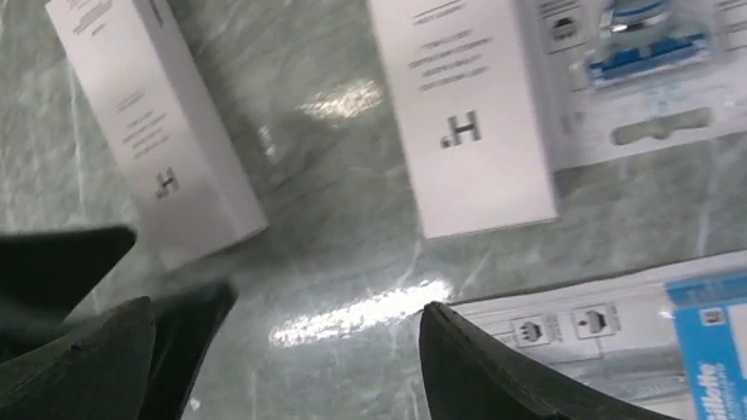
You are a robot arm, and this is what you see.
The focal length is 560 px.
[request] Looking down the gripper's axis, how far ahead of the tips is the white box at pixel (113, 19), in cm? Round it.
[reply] 20 cm
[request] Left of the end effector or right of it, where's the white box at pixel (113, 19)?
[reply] Left
